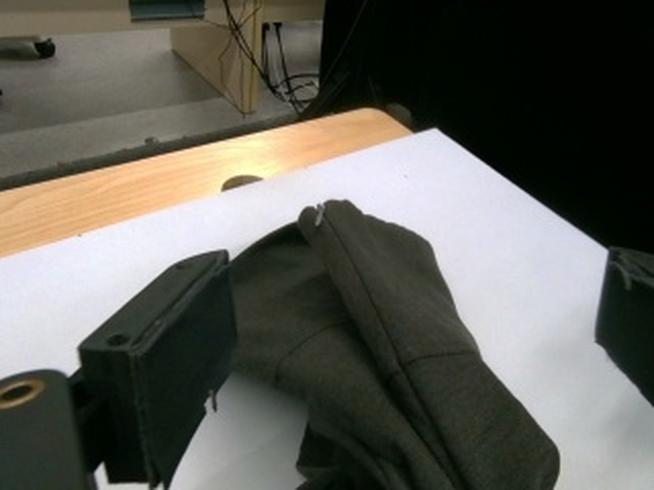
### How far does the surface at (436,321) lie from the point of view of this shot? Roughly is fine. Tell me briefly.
From the viewpoint of this photo, the surface at (436,321) is 20 cm away.

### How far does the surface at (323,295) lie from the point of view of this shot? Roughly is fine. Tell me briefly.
From the viewpoint of this photo, the surface at (323,295) is 25 cm away.

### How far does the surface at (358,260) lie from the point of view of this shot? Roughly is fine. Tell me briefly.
From the viewpoint of this photo, the surface at (358,260) is 21 cm away.

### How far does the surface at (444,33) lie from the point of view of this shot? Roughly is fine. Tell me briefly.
From the viewpoint of this photo, the surface at (444,33) is 132 cm away.

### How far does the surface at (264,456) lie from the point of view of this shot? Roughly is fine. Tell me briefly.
From the viewpoint of this photo, the surface at (264,456) is 24 cm away.

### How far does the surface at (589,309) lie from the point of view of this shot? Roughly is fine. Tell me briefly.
From the viewpoint of this photo, the surface at (589,309) is 36 cm away.

